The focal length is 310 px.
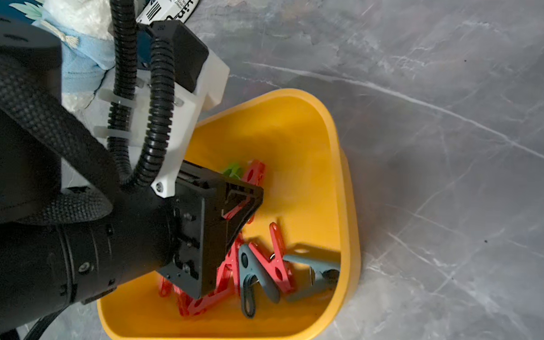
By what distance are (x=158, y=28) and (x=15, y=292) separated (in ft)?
0.427

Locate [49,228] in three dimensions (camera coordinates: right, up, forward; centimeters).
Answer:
(-8.8, -2.2, 12.2)

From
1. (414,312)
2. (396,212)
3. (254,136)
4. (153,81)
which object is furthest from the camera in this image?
(254,136)

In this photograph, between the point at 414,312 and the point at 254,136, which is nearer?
the point at 414,312

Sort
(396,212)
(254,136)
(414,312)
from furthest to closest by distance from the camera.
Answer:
1. (254,136)
2. (396,212)
3. (414,312)

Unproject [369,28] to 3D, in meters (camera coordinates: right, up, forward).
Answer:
(0.088, 0.118, 0.282)

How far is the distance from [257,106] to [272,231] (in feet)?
0.321

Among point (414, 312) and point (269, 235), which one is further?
point (269, 235)

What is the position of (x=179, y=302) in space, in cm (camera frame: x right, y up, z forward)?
(-8.9, -12.0, 28.9)

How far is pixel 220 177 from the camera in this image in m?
0.184

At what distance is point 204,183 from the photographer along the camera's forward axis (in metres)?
0.174

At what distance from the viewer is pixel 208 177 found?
0.587 ft

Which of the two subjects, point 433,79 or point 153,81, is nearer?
point 153,81

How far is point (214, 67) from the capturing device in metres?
0.190

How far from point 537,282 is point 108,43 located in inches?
21.52

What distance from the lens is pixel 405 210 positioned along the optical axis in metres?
0.223

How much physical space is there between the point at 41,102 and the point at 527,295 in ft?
0.822

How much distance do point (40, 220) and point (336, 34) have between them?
0.899 feet

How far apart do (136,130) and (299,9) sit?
0.239 meters

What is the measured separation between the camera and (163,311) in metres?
0.296

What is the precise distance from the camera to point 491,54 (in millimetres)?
223

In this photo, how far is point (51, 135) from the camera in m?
0.094

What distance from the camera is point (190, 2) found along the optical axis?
421 mm
